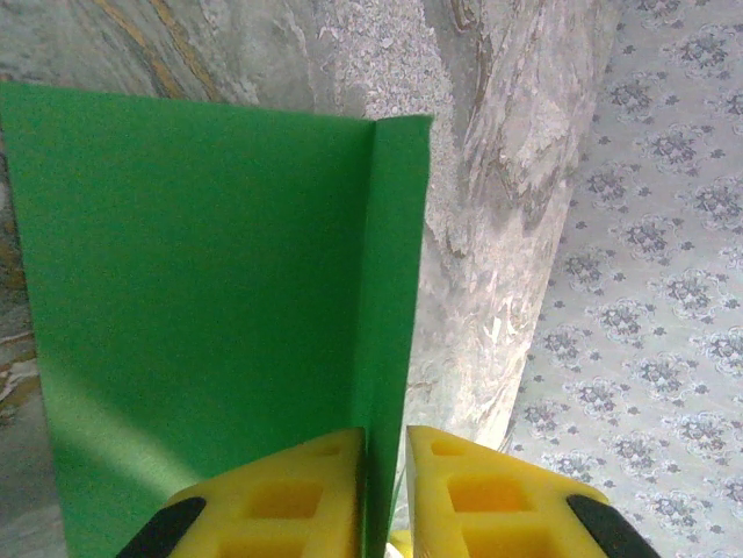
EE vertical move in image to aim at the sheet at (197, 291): up
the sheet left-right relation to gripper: left
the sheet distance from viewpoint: 9.4 centimeters
